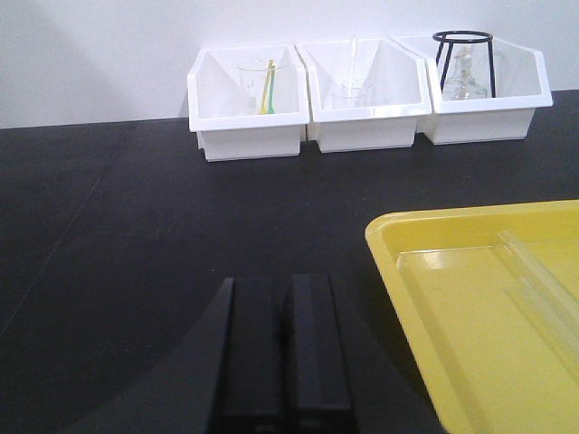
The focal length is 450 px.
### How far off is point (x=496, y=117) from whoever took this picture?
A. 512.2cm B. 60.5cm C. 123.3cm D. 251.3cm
B

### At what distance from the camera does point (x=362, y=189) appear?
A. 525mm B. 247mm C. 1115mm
A

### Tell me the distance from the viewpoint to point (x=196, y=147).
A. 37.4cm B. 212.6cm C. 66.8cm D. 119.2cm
C

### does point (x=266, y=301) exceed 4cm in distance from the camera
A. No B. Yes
B

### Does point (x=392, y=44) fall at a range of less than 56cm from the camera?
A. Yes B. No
B

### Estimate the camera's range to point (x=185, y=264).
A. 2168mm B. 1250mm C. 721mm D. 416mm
D

